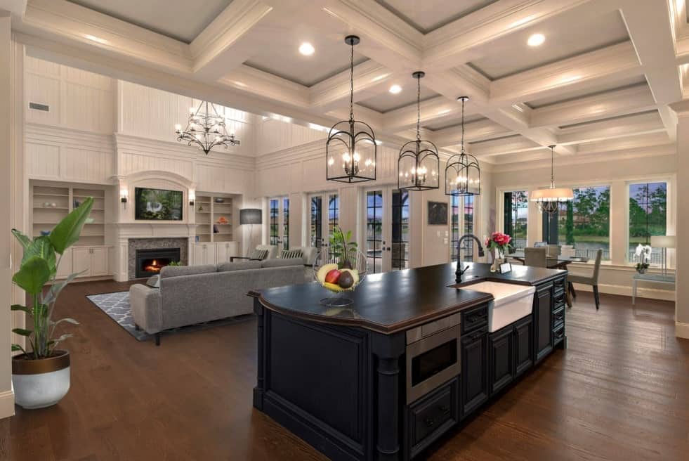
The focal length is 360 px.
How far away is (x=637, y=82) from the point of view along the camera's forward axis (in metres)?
4.42

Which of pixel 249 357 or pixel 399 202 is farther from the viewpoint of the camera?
pixel 399 202

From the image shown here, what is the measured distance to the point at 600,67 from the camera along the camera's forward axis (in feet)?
12.1

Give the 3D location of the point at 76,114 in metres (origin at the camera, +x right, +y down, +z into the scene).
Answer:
(-6.32, -2.75, 8.48)

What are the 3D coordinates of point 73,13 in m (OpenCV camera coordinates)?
(-2.29, -1.83, 3.03)

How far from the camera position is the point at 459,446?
2309mm

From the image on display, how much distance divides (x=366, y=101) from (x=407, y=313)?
12.8ft

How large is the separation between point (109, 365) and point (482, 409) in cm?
350

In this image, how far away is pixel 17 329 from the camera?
9.04ft

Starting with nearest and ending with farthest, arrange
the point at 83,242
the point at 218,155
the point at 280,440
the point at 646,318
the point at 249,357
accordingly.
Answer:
the point at 280,440
the point at 249,357
the point at 646,318
the point at 83,242
the point at 218,155

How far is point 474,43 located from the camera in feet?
10.3

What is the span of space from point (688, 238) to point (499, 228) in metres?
4.64

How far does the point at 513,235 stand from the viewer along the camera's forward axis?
908cm

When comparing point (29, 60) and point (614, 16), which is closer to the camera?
point (614, 16)

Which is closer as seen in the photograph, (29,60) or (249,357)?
(249,357)

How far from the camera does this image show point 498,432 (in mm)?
2465

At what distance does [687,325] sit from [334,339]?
16.7 feet

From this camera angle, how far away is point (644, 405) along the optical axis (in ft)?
9.34

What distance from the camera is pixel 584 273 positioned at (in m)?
7.80

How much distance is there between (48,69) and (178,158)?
325 cm

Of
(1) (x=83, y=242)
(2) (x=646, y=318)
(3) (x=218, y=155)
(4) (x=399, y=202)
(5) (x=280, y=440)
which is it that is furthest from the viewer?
(3) (x=218, y=155)

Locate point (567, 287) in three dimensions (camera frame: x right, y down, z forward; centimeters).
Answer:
(418, 107, 671)

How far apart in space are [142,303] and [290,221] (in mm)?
5875
